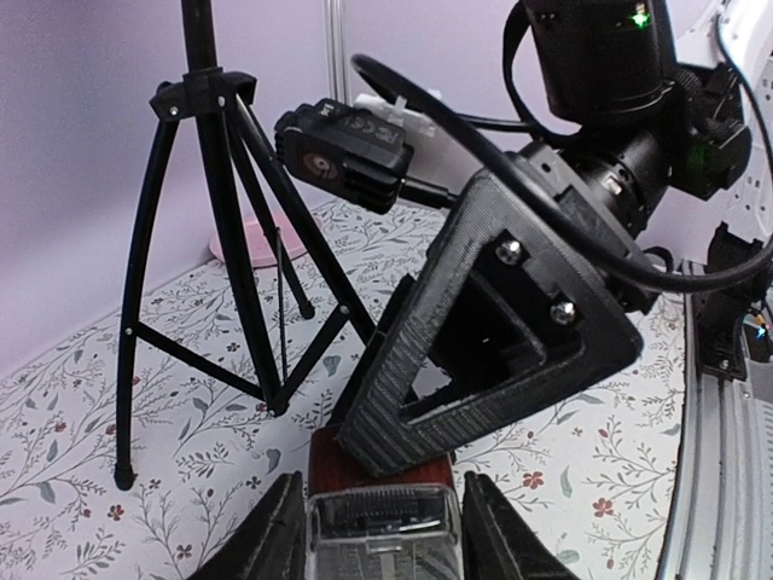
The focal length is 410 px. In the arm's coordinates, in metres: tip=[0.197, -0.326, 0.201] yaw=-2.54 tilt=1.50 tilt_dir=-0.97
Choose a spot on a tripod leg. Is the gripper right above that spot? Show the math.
Tripod leg: at (167, 129)
Spot straight below the gripper: (384, 492)
Error right in the image ≈ -0.130 m
Error up in the image ≈ 0.176 m
Image right, in the arm's axes = (cos(yaw), sin(yaw)) = (cos(-2.54), sin(-2.54)) = (-0.824, -0.566)
Image up, in the arm's axes = (-sin(yaw), cos(yaw)) = (0.566, -0.824)
Move = error right * image right + error up * image up = -0.130 * (-0.824, -0.566) + 0.176 * (0.566, -0.824) = (0.207, -0.071) m
New position = tip + move = (0.197, -0.326) + (0.207, -0.071) = (0.404, -0.397) m
Distance to move = sqrt(0.207^2 + (-0.071)^2) = 0.219 m
Lined up (within 0.02 m)? 0.219 >= 0.02, so no
